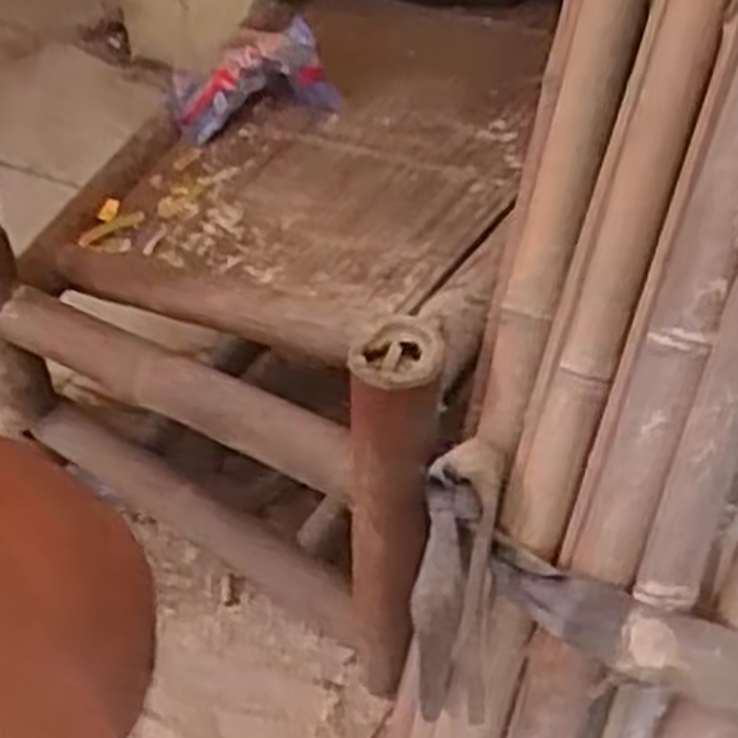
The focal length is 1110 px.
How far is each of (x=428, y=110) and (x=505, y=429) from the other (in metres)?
0.372

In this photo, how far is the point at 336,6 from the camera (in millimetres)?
1089

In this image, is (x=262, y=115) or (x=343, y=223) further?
(x=262, y=115)

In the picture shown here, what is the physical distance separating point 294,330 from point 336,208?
138 mm

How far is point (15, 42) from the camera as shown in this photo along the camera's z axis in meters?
1.857

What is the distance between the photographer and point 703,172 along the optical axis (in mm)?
603

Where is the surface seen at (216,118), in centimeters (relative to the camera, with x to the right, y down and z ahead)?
(-14.6, -23.8, 106.6)

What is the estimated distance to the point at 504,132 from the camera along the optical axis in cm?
93.5

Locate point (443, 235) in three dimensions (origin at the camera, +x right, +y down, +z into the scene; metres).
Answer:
(0.054, -0.099, 0.841)

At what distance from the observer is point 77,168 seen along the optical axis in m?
1.735

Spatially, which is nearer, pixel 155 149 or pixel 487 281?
pixel 487 281

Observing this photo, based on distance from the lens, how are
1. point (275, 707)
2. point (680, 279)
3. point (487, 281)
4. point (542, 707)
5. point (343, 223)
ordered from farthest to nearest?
point (275, 707) → point (343, 223) → point (487, 281) → point (542, 707) → point (680, 279)

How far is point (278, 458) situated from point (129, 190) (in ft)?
1.090

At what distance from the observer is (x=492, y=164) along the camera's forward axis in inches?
36.44

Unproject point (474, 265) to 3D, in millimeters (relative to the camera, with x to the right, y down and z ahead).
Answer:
(73, -72, 796)

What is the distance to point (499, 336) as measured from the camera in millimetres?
728

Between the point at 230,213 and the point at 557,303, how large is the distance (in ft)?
1.166

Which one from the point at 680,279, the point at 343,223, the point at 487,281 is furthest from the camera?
the point at 343,223

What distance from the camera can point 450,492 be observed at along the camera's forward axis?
2.329 feet

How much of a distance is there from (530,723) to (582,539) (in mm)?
122

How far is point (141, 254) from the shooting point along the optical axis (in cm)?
94.6

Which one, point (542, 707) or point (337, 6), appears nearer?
point (542, 707)

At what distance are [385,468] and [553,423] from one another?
5.88 inches
